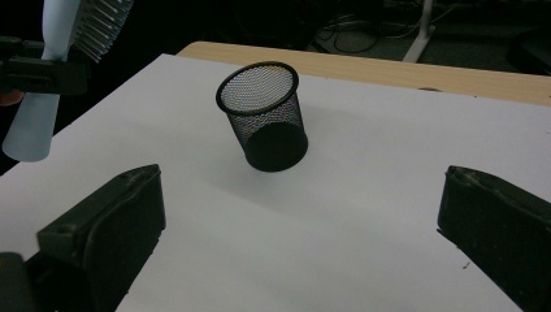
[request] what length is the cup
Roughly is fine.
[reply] 0.13 metres.
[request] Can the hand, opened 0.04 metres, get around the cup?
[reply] No.
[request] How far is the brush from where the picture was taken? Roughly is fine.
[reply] 0.17 metres.
